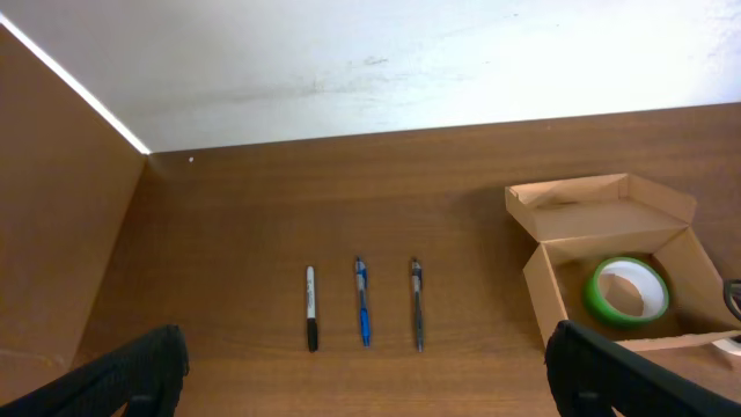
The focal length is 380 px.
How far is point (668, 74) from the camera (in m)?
0.632
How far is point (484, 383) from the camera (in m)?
0.513
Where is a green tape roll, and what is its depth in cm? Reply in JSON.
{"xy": [629, 268], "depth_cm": 53.4}
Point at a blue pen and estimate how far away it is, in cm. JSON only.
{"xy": [361, 272], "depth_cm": 61.1}
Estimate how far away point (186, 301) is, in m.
0.630
